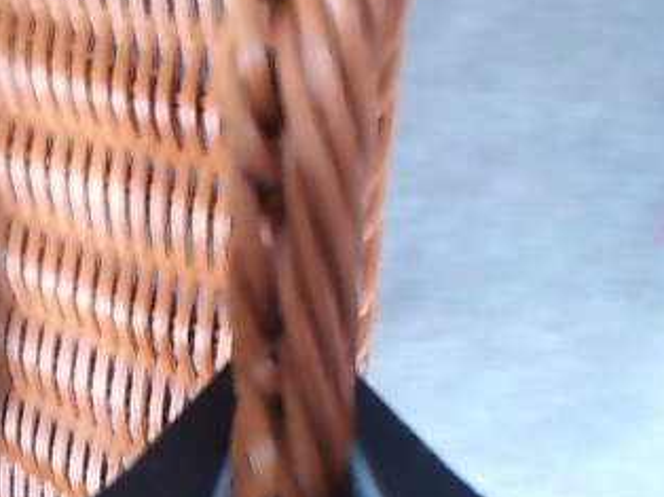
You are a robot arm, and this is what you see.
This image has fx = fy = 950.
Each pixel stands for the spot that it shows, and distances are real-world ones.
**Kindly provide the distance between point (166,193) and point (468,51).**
11.0 cm

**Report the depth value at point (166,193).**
17.0 cm

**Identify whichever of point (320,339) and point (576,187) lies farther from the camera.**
point (576,187)

